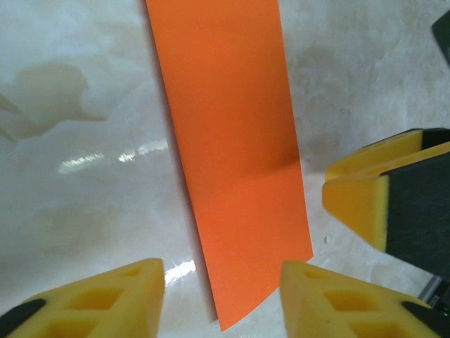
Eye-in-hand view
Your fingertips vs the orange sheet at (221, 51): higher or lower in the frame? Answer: The fingertips are lower in the frame.
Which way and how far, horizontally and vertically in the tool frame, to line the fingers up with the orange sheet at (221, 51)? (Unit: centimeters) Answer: Move 0.1 centimetres left and 6.4 centimetres up.
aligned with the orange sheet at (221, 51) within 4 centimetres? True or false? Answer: false
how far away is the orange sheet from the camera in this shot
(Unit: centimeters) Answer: 15.9 centimetres, roughly.
